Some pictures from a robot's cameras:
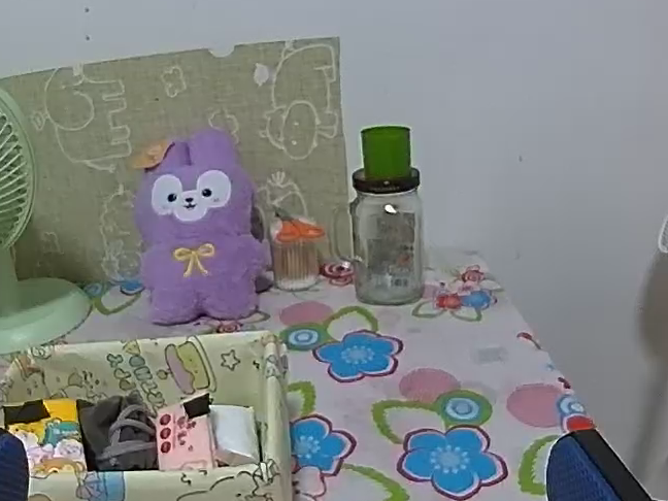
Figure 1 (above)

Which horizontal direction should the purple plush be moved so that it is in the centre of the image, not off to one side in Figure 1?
right

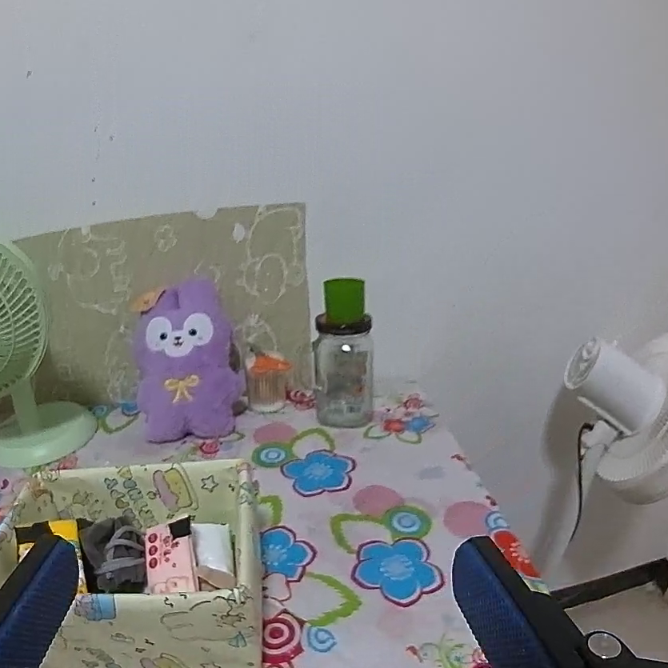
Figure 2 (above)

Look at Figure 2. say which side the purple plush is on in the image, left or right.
left

